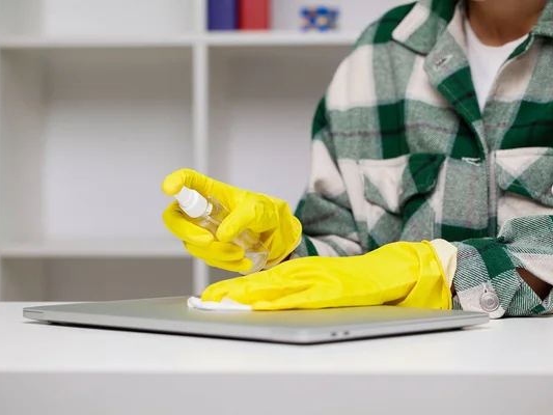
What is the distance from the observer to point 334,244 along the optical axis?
1.46 meters

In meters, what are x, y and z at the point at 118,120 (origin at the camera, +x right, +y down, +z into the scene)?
(-0.49, -0.27, 2.61)

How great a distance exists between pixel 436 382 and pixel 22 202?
6.89 ft

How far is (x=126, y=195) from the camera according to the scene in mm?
2620

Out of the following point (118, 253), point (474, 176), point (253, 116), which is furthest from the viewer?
point (253, 116)

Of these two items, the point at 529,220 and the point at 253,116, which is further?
the point at 253,116

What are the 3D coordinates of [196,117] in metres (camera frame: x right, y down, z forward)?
(-0.21, -0.24, 2.22)

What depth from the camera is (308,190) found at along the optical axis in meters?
1.53

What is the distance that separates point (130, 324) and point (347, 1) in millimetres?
1988

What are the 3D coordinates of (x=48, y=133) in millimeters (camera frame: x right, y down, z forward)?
(-706, -229, 2620)

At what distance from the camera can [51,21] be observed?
8.56 ft

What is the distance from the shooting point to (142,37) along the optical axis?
87.9 inches

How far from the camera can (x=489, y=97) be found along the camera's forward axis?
1.39 metres

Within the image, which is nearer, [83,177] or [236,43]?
[236,43]

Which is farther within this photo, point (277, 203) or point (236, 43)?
point (236, 43)

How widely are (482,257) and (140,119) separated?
1787mm

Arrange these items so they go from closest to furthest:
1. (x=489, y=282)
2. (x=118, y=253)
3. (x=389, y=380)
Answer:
1. (x=389, y=380)
2. (x=489, y=282)
3. (x=118, y=253)

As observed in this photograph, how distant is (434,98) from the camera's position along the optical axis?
1.46 metres

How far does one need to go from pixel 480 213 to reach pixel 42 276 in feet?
5.35

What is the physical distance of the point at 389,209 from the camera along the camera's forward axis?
4.83 ft

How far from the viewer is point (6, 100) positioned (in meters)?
2.34

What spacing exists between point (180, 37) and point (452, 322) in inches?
64.6

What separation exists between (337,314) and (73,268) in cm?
205
